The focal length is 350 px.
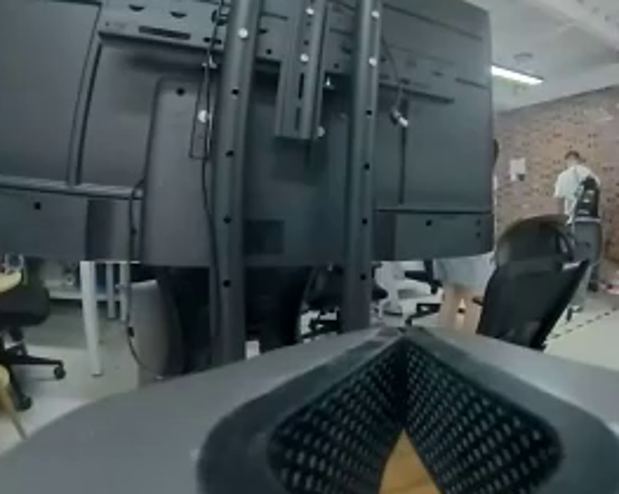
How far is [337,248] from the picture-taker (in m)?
0.649

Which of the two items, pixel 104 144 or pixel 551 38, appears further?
pixel 551 38

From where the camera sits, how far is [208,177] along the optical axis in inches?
20.08

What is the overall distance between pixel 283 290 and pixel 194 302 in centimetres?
27.4

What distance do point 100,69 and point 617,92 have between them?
13.925 ft

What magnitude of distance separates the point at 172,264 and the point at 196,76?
0.301m

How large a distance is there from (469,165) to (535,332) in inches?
27.24

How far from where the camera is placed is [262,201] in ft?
1.996

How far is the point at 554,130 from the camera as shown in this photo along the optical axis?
325.8 cm

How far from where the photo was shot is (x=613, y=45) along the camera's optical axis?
220.4cm

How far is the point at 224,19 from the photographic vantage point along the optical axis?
0.495m

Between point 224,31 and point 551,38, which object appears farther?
point 551,38

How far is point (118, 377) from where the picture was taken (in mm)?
2089

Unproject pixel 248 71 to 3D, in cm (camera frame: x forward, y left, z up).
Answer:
(48.2, 9.8, 24.6)

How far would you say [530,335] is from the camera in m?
1.046

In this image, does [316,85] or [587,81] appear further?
[587,81]

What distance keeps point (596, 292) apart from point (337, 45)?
3.889m

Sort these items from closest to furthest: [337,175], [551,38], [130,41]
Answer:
[130,41], [337,175], [551,38]

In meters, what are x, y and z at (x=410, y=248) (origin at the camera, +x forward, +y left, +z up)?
(0.702, -0.200, -0.007)

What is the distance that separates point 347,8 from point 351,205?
0.356 meters

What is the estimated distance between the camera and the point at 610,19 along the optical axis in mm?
2056

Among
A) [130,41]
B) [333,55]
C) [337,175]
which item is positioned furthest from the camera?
[337,175]

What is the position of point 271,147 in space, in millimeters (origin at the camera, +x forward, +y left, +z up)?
(601, 68, 167)
